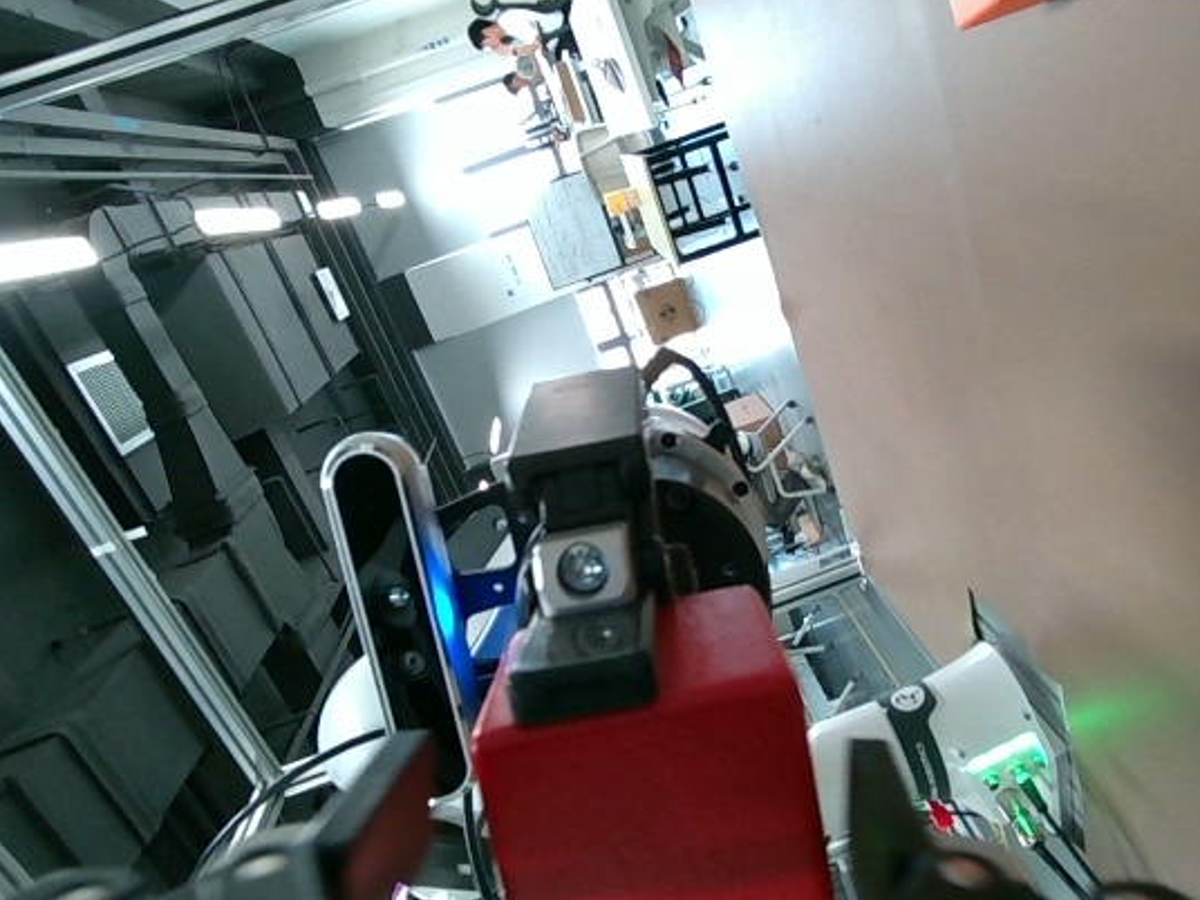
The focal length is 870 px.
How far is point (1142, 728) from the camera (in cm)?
65.9
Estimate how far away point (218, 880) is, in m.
0.106
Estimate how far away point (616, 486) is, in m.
0.163
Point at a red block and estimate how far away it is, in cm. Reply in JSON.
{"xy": [659, 845], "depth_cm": 14.3}
